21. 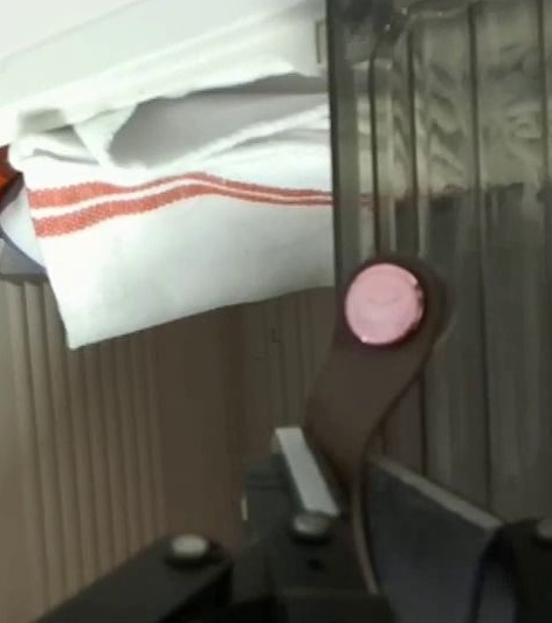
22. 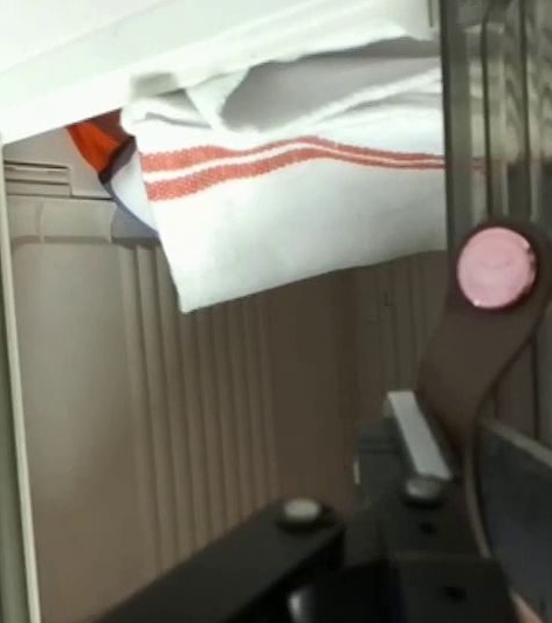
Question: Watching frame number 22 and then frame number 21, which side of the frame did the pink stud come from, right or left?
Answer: right

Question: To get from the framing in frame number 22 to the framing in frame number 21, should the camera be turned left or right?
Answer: right

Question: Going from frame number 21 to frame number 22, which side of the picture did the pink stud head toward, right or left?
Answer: right

